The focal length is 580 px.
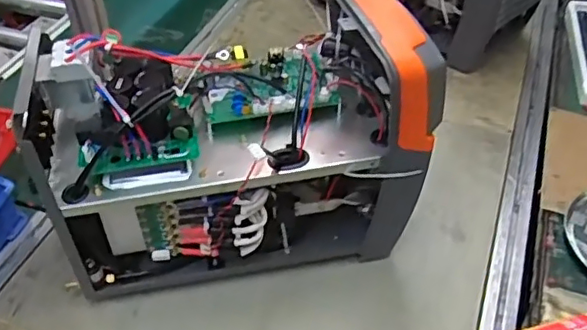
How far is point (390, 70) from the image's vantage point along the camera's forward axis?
61.1 centimetres

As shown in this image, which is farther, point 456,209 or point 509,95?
point 509,95

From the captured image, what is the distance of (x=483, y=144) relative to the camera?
1004 millimetres

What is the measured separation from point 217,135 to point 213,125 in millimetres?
13

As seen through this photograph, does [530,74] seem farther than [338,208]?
Yes

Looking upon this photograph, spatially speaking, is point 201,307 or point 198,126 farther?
point 201,307

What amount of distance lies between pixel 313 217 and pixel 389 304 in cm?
15.5

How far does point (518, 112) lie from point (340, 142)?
1.658 feet

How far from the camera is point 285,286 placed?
80.3cm

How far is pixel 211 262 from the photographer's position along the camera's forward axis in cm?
77.3

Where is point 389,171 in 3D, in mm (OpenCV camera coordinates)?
(108, 7, 676)

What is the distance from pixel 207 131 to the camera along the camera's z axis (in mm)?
698

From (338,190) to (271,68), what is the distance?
179 mm

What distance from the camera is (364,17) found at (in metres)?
0.643

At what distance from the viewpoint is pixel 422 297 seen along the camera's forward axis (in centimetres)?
80.4

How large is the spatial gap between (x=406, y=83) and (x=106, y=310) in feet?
1.584

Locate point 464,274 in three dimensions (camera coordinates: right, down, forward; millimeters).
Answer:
(226, 145, 814)

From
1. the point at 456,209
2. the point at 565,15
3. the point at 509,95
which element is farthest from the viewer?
the point at 565,15

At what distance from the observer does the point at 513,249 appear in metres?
0.853

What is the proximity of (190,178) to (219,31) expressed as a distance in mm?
652

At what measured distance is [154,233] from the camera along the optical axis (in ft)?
2.373

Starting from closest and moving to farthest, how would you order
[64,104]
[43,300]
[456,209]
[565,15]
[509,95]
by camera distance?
[64,104] < [43,300] < [456,209] < [509,95] < [565,15]

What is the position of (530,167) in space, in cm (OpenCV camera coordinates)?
(37.5, 0.2, 97.3)
